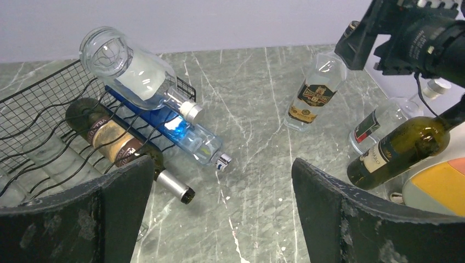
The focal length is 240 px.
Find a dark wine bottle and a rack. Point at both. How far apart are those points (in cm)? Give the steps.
Dark wine bottle: pixel (417, 141), depth ≈ 40.1 cm
Rack: pixel (33, 109), depth ≈ 51.4 cm
Offset across the image ≈ 75.8 cm
Depth offset = 51.4 − 40.1 = 11.3 cm
Straight-line distance = √(offset across the image² + depth offset²) = √(75.8² + 11.3²) = 76.6 cm
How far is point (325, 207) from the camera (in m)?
0.097
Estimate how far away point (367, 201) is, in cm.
8.0
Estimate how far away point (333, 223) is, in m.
0.089
